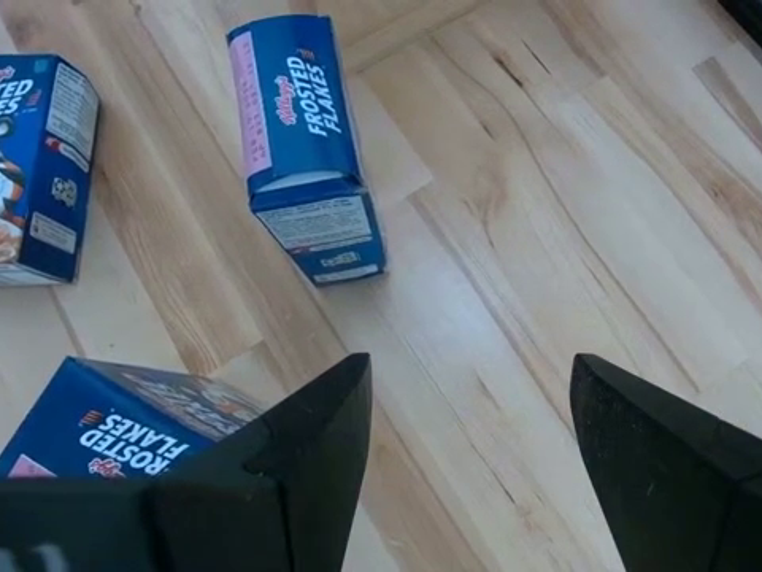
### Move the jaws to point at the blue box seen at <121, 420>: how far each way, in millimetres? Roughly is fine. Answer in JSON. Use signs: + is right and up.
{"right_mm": -103, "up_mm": -35}

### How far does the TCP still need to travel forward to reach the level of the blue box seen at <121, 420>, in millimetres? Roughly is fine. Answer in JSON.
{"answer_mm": 34}

